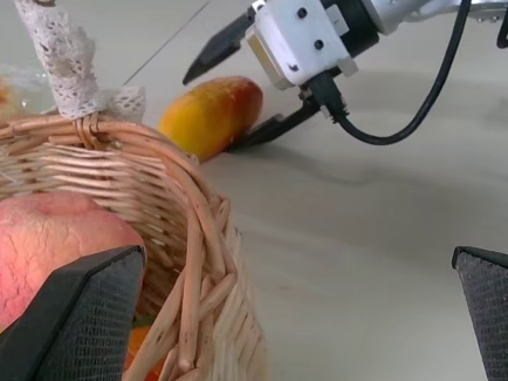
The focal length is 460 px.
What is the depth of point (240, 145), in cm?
35.6
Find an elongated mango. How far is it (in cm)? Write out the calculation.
Location: (214, 113)
Endpoints: (193, 88), (233, 140)
Size in pixels = sqrt((233 - 193)**2 + (140 - 88)**2) = 66 px
Actual size ~ 4.8 cm
Depth = focal length * actual size / size in pixels = 460 * 4.8 / 66 = 33.5 cm
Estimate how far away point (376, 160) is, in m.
0.34
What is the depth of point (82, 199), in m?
0.19
